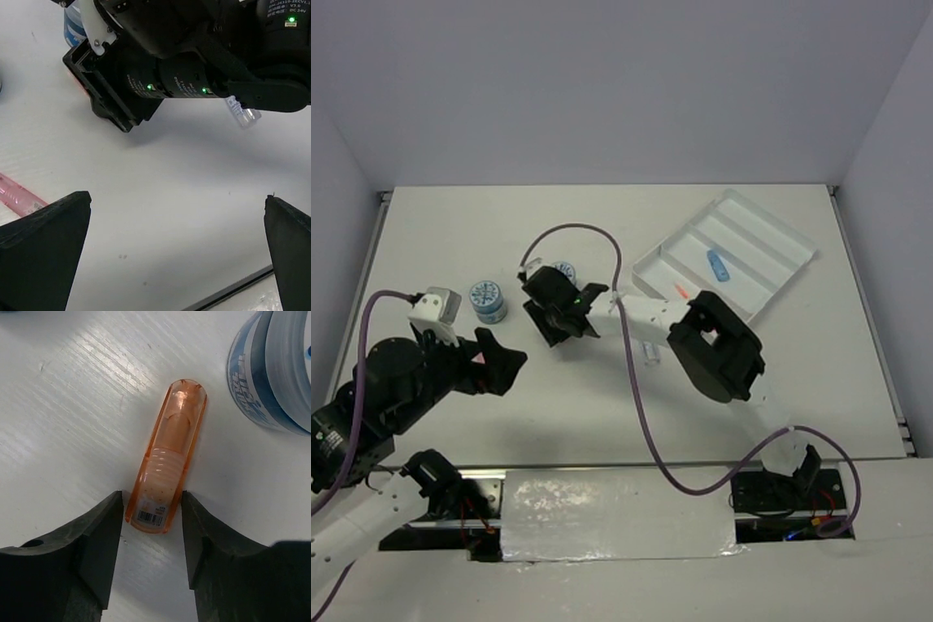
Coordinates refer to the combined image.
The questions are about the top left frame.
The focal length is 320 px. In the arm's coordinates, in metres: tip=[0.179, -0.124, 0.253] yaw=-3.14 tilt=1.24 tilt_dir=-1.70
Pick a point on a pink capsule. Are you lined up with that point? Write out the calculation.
Pink capsule: pixel (6, 198)
Going straight down, the gripper lands at: (105, 243)
Error right in the image ≈ -0.107 m
Error up in the image ≈ 0.041 m
Image right, in the arm's axes = (cos(yaw), sin(yaw)) = (cos(-3.14), sin(-3.14)) = (-1.000, -0.002)
Image up, in the arm's axes = (-sin(yaw), cos(yaw)) = (0.002, -1.000)
Move = error right × image right + error up × image up = -0.107 × (-1.000, -0.002) + 0.041 × (0.002, -1.000) = (0.107, -0.041) m
New position = tip + move = (0.179, -0.124) + (0.107, -0.041) = (0.286, -0.165) m
Distance to move = √(0.107² + (-0.041)²) = 0.115 m
Lined up (within 0.02 m)? 0.115 ≥ 0.02, so no
